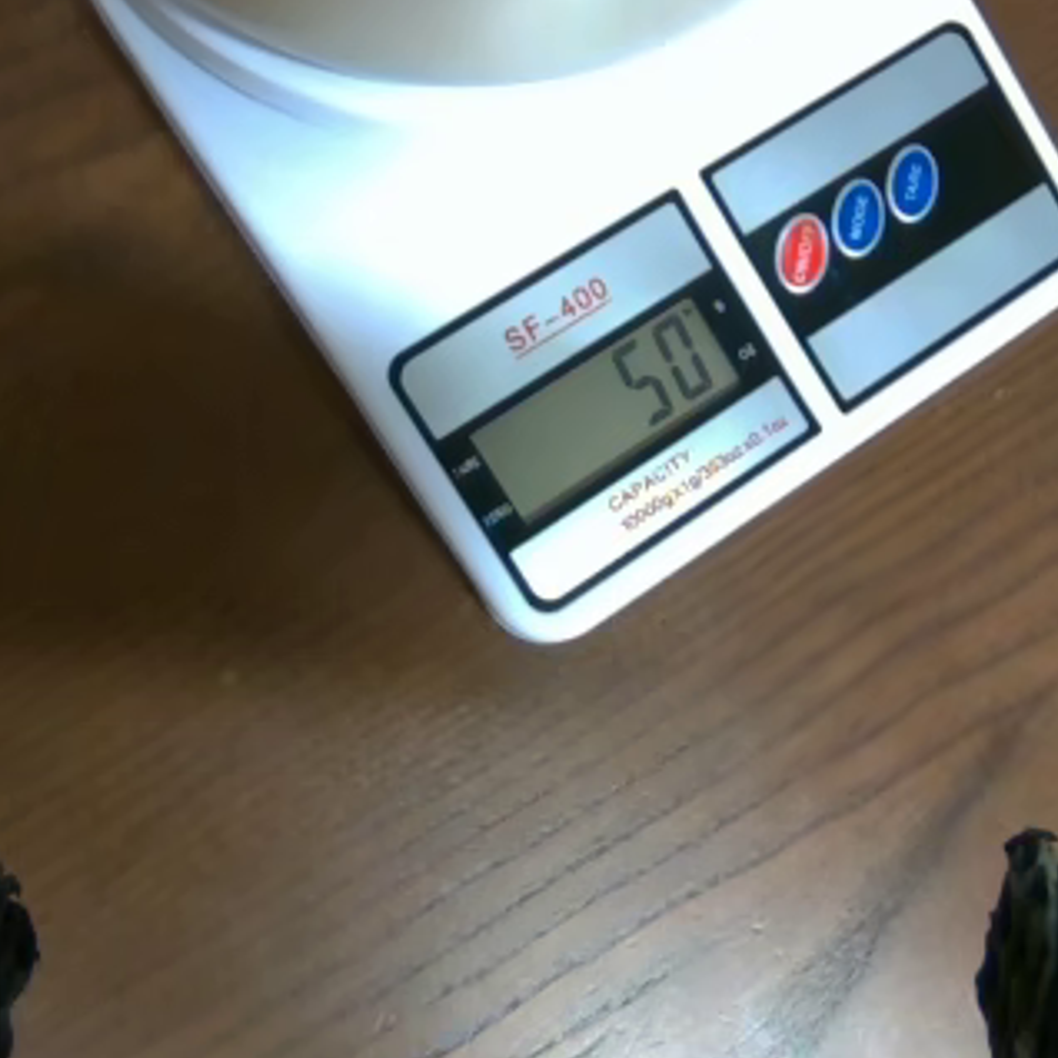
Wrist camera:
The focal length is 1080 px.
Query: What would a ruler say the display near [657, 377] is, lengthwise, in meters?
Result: 0.052m
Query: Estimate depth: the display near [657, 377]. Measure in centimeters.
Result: 20.7cm
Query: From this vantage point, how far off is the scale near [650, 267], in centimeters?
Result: 20.7cm
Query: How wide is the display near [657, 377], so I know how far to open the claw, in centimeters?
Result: 1.9cm
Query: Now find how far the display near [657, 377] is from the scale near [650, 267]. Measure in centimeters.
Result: 2.1cm
